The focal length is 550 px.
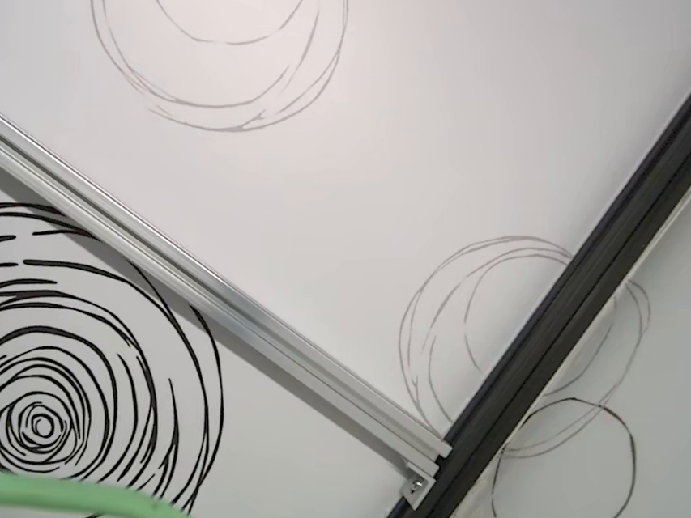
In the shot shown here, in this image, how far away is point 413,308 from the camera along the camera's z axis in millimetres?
487

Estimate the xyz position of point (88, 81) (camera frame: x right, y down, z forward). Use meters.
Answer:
(-0.201, -0.130, 0.396)

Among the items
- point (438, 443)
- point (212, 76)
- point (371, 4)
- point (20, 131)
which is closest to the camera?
point (20, 131)

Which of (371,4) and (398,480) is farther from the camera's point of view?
(398,480)

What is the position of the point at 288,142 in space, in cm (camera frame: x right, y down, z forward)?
(-5.0, -8.8, 44.3)

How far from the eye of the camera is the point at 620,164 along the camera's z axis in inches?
20.59

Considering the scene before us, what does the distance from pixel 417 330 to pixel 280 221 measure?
15.0cm

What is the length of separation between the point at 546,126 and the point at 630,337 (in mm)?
172

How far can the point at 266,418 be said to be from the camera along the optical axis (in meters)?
0.47

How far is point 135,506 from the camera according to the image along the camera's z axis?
7.3cm

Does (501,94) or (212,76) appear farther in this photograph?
(501,94)

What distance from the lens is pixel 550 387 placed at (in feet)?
1.63

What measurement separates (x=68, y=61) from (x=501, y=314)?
41.0cm

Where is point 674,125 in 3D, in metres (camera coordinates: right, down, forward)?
(0.269, -0.105, 0.523)

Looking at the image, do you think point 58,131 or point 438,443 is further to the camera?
point 438,443

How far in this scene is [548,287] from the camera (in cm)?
51.9

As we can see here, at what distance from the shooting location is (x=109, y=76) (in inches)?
15.77

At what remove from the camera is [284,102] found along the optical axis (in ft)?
1.44

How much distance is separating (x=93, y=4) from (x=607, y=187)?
1.476ft

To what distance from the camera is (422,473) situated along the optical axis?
0.48 m

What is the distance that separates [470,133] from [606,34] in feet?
0.45

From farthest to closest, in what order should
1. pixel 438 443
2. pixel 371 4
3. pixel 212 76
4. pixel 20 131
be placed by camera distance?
1. pixel 438 443
2. pixel 371 4
3. pixel 212 76
4. pixel 20 131

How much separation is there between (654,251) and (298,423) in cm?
32.3
